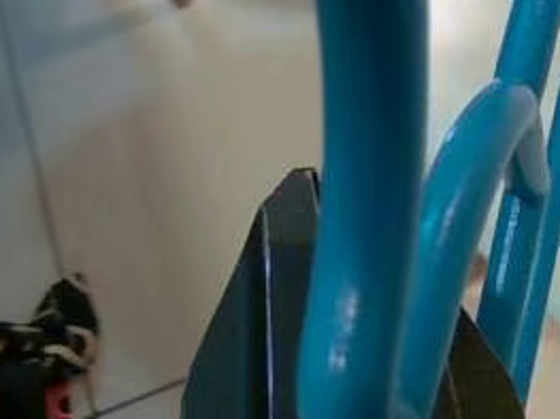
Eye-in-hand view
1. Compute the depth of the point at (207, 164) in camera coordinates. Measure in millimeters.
837 millimeters
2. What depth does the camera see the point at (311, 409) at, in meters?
0.064 meters
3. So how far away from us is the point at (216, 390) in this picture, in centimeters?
7.7 centimeters
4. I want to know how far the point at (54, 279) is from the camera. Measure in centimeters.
83.4 centimeters
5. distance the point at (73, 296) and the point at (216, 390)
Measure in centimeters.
76.2 centimeters
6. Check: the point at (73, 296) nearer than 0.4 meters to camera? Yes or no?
no
